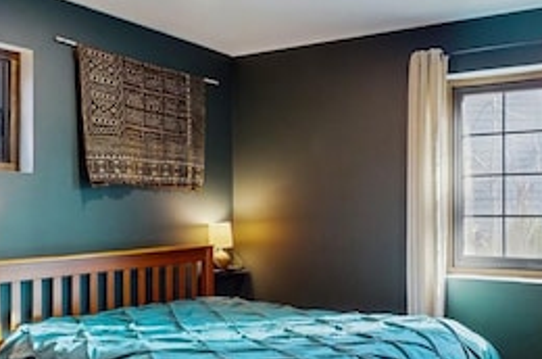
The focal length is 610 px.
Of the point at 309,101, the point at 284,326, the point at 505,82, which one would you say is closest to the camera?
the point at 284,326

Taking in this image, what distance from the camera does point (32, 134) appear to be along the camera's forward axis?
362 cm

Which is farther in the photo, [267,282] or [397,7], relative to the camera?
[267,282]

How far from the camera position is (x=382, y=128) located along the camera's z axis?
4218 mm

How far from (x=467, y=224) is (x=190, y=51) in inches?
94.0

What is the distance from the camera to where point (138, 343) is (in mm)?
2835

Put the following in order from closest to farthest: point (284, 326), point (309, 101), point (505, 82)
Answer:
1. point (284, 326)
2. point (505, 82)
3. point (309, 101)

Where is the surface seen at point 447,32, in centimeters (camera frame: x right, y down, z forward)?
(119, -97, 397)

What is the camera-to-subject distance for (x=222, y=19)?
13.4 feet

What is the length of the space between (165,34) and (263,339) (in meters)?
2.45

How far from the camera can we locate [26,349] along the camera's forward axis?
9.84 ft

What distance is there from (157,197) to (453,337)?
89.3 inches

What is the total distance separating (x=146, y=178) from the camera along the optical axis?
416 cm

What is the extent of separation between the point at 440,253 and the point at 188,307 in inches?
64.9

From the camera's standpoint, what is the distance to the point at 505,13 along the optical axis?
3724 mm

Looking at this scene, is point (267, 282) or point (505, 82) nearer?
point (505, 82)

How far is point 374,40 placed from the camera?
4281mm

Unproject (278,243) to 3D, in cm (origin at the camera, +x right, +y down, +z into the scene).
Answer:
(8, 50, 470)

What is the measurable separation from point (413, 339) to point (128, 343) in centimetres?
134

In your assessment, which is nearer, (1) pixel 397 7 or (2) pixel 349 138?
(1) pixel 397 7

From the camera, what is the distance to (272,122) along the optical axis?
188 inches

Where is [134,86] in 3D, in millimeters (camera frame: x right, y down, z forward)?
(-867, -598, 4137)

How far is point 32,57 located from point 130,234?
1.24 meters
